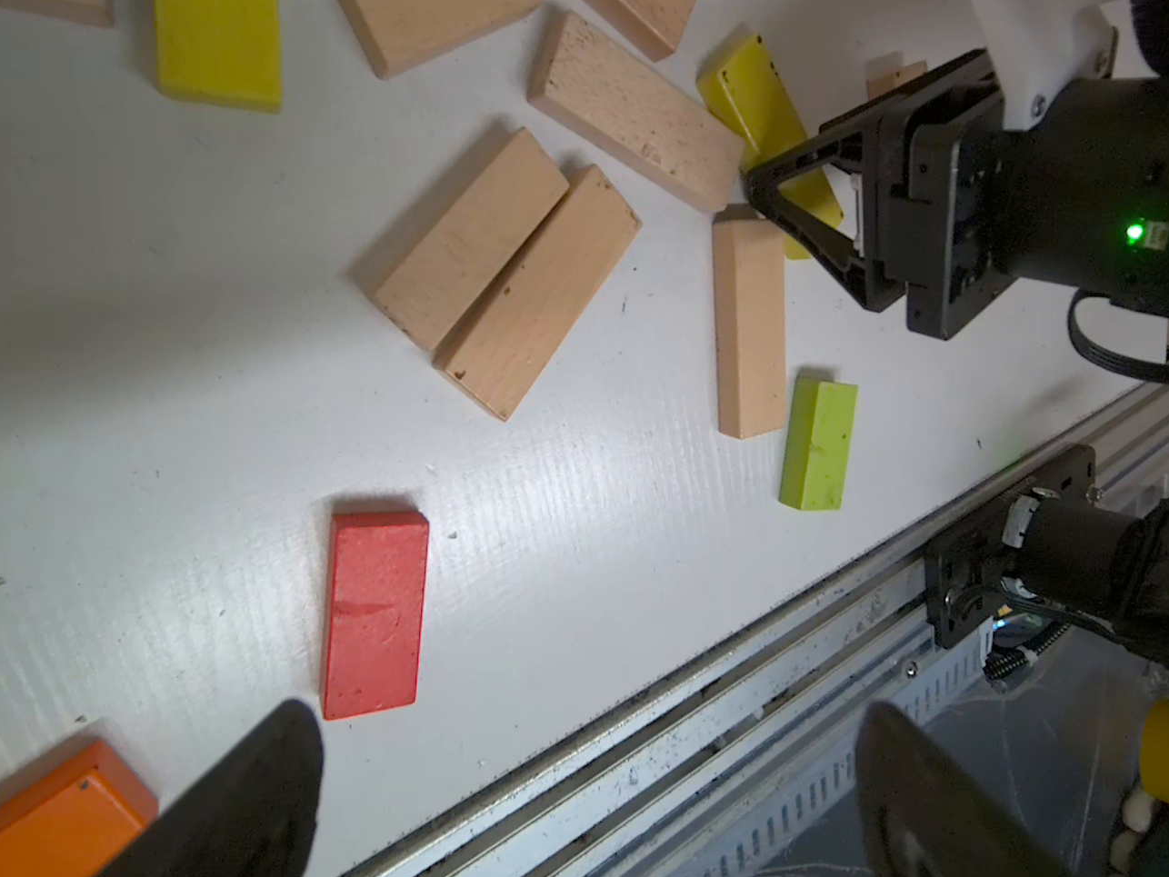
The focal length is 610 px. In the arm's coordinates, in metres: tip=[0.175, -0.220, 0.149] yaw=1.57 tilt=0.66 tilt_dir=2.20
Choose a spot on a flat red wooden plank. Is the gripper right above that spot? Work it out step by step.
Flat red wooden plank: pixel (375, 612)
Where the gripper would land: (393, 523)
Offset right in the picture ≈ -0.006 m
Offset up in the picture ≈ -0.027 m
Picture right, in the arm's axes = (cos(yaw), sin(yaw)) = (cos(1.57), sin(1.57)) = (0.001, 1.000)
Picture up, in the arm's axes = (-sin(yaw), cos(yaw)) = (-1.000, 0.001)
Move = offset right * picture right + offset up * picture up = -0.006 * (0.001, 1.000) + (-0.027) * (-1.000, 0.001) = (0.027, -0.006) m
Goal = tip + move = (0.175, -0.220) + (0.027, -0.006) = (0.202, -0.226) m
Distance to move = sqrt(0.027^2 + (-0.006)^2) = 0.028 m
Lined up (within 0.02 m)? 0.028 >= 0.02, so no
